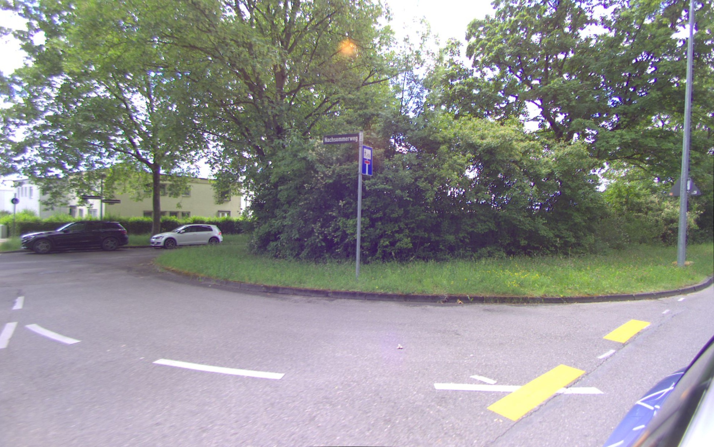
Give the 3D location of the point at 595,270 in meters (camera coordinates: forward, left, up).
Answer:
(9.23, -6.07, -1.24)

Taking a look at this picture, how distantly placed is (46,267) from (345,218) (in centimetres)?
1123

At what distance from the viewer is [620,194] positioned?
22.3m

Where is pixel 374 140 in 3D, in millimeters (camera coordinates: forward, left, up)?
(9963, -603, 2024)

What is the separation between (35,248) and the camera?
18.4 meters

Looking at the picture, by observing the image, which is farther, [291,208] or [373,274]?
[291,208]

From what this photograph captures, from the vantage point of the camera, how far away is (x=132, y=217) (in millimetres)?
33896

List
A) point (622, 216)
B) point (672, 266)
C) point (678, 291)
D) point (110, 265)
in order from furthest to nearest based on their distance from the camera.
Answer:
point (622, 216) → point (110, 265) → point (672, 266) → point (678, 291)

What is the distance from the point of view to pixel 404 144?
11580mm

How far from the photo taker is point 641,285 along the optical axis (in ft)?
26.0

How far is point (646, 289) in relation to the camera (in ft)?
25.2

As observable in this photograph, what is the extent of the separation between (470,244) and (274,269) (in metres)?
5.95

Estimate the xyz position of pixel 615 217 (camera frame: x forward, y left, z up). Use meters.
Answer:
(18.44, -13.16, 0.09)

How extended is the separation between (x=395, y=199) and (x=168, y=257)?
853cm

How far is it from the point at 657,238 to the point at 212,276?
2101cm

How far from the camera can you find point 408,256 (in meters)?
10.5

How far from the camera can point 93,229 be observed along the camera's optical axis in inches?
791

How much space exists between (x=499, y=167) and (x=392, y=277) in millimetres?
4936

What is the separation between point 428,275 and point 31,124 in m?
26.4

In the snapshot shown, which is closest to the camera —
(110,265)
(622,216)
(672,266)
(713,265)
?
(672,266)

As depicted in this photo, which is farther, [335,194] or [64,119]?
[64,119]

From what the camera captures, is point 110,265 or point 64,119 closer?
point 110,265

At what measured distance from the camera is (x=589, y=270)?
30.4 feet
